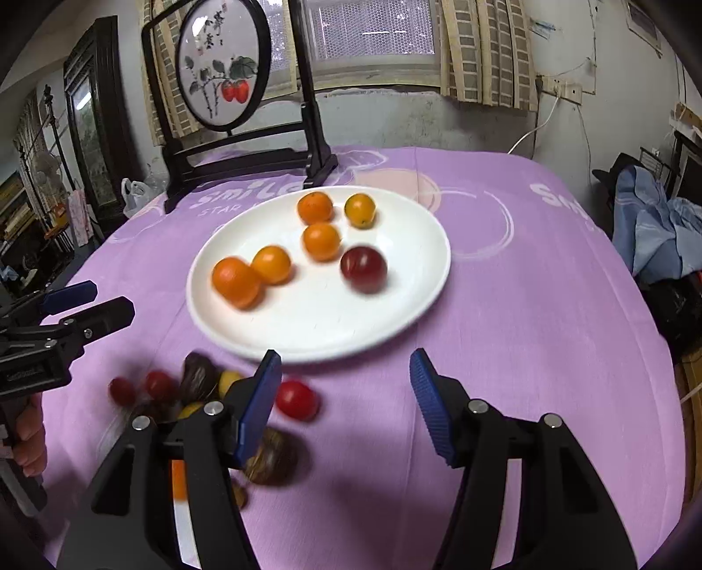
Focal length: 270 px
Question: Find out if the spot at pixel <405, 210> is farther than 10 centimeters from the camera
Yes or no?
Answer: Yes

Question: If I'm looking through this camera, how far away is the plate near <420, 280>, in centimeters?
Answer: 22.6 centimeters

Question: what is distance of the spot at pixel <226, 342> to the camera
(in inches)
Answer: 6.9 inches

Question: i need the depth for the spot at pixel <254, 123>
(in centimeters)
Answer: 96.2 centimeters

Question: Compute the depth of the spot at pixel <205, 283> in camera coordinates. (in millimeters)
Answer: 244 millimeters

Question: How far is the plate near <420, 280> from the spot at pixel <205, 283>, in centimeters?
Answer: 20.6 centimeters

